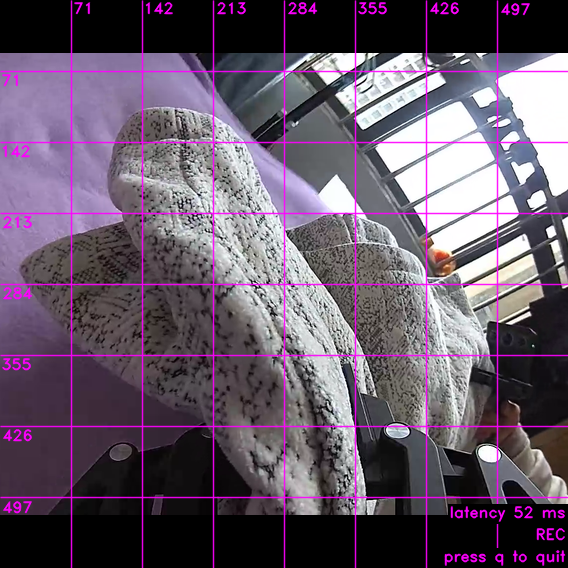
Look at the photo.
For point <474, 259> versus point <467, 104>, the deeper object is point <474, 259>.
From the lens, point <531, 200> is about 891 millimetres away.
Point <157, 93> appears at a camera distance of 358 millimetres.
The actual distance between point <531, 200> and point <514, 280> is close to 372 millimetres.
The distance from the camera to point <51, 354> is 177 millimetres.
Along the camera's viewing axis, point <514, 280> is 1069 millimetres out.
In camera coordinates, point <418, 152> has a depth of 952 millimetres.
